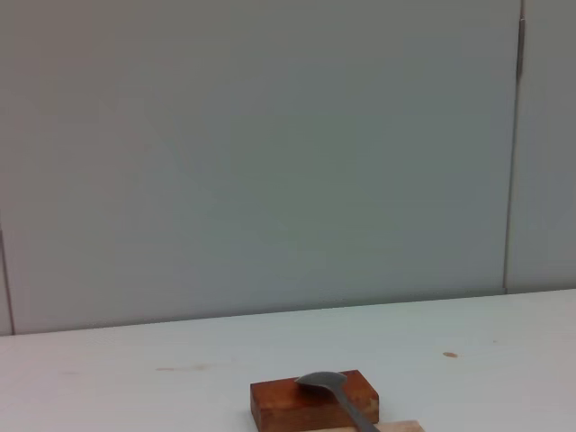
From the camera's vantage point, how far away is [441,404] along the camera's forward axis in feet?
0.983

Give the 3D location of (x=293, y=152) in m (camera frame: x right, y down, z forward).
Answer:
(0.009, -0.051, 0.419)

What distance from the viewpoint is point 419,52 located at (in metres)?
0.418

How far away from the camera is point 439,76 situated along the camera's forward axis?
1.395ft

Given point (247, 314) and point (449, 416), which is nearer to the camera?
point (449, 416)

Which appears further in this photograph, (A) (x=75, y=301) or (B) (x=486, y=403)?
(A) (x=75, y=301)

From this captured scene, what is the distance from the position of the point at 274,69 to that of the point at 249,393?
230 millimetres

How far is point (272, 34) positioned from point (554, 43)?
0.738 ft

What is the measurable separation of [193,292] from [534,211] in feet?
0.963

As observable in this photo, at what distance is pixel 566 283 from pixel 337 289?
0.214 m

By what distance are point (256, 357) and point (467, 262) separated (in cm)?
21.2

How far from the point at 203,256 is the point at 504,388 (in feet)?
0.749

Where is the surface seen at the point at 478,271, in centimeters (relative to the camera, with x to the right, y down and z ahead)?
(16.9, 4.6, 47.4)

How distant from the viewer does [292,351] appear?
14.66 inches

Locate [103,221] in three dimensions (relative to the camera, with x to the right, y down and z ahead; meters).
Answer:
(-0.133, 0.003, 0.408)

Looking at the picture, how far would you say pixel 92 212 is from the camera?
15.95 inches

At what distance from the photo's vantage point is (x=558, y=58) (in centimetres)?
43.9

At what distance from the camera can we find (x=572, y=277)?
496mm

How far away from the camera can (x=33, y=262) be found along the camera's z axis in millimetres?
407

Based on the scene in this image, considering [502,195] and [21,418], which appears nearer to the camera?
[21,418]

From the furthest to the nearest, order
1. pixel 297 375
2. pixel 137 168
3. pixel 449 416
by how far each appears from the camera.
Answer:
pixel 137 168 > pixel 297 375 > pixel 449 416

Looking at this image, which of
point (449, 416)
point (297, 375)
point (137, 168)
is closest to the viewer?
point (449, 416)

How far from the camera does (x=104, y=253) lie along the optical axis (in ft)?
1.358
